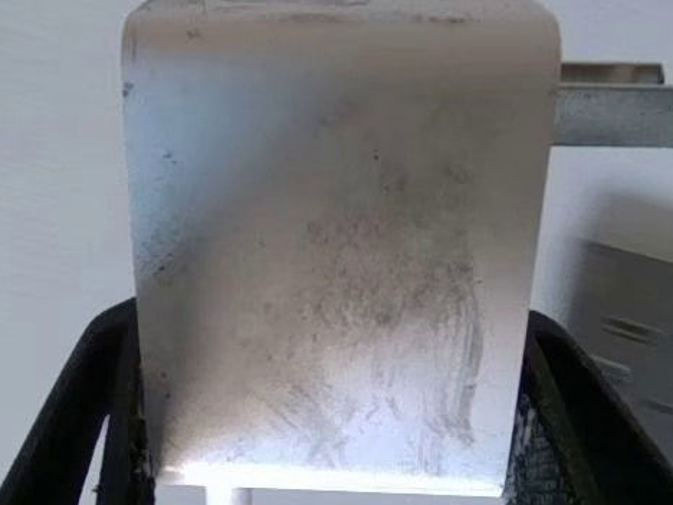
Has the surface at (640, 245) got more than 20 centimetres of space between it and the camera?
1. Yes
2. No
1
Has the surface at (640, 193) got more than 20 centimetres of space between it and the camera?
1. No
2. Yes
2
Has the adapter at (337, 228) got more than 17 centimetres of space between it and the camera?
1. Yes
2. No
2
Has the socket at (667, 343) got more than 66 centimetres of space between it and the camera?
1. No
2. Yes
1
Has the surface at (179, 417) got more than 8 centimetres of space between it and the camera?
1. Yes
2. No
1
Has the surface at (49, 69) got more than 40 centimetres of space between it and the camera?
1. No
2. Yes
1
